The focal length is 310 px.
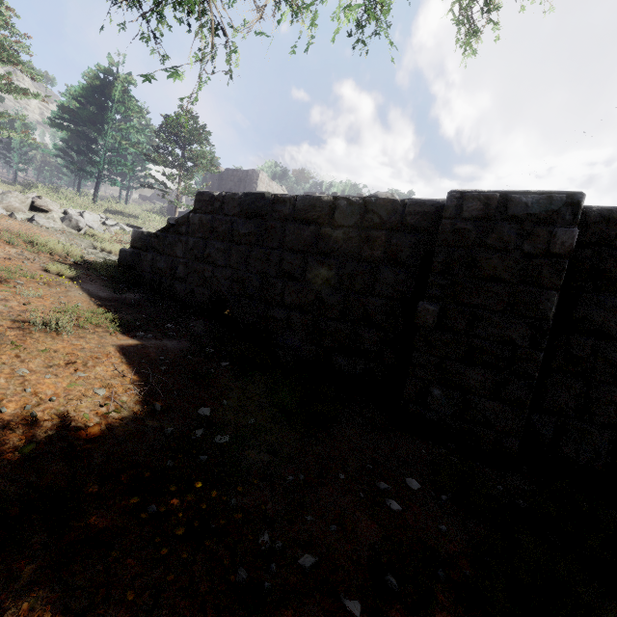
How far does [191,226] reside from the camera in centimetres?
620

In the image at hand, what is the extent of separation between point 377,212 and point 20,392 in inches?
173

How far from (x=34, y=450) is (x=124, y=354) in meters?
1.66

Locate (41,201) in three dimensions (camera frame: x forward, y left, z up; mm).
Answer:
(9727, 8404, 3389)

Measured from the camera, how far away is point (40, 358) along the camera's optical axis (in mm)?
3016

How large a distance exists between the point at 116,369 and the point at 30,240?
17.8ft

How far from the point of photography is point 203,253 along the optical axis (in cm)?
605

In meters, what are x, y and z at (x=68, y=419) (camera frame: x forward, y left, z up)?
(2.48, 1.93, -0.90)

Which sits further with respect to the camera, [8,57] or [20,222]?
[8,57]

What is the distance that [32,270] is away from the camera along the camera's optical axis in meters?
5.16

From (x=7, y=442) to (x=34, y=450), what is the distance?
174mm

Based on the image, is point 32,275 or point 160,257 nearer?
point 32,275

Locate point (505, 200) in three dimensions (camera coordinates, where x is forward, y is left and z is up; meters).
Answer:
(3.44, -2.20, 1.21)

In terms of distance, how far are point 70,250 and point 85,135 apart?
23097mm

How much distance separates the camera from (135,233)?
22.9 ft

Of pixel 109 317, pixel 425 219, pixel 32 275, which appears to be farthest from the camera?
pixel 32 275

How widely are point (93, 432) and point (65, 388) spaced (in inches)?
26.7

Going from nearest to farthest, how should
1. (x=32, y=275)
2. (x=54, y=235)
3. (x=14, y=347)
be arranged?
(x=14, y=347), (x=32, y=275), (x=54, y=235)

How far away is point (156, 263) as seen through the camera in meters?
6.68

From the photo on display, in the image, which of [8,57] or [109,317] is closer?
[109,317]

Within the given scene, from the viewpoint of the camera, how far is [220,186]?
30.6 m

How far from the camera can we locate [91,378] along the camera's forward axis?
299 centimetres

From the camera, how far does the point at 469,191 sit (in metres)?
3.60
